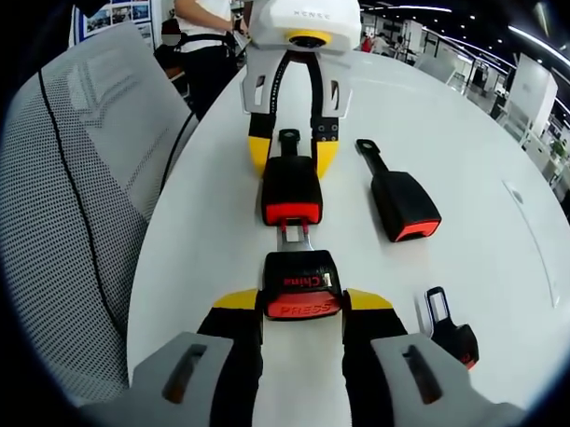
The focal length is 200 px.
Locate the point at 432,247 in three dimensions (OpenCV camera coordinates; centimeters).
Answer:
(14.4, 3.4, 15.4)

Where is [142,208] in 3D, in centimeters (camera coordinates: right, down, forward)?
(-18.0, -0.6, 20.3)

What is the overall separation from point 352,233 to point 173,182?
21.5 cm

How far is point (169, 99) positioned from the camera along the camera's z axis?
258 millimetres

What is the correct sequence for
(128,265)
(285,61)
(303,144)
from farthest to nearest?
(303,144), (128,265), (285,61)

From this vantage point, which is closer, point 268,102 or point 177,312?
point 177,312

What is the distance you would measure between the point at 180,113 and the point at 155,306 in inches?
12.23

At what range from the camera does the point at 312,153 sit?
0.615ft

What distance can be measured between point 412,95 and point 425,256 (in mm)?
528

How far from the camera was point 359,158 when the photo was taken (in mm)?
234

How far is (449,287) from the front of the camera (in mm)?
127

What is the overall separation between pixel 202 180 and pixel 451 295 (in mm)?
289

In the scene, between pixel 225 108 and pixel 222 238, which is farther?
pixel 225 108

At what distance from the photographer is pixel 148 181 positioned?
220mm

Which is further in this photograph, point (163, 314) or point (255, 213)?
point (255, 213)

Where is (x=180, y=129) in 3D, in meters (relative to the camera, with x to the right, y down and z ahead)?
(-0.182, -0.144, 0.287)

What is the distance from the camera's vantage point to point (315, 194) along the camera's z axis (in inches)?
6.30

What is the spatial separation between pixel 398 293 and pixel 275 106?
19.1 cm

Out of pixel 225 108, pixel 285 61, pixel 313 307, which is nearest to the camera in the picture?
pixel 313 307

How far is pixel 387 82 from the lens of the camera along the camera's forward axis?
18.82 inches

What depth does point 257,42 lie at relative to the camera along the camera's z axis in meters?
0.112

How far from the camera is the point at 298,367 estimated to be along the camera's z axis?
0.347 feet

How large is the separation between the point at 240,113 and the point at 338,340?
36.8 cm
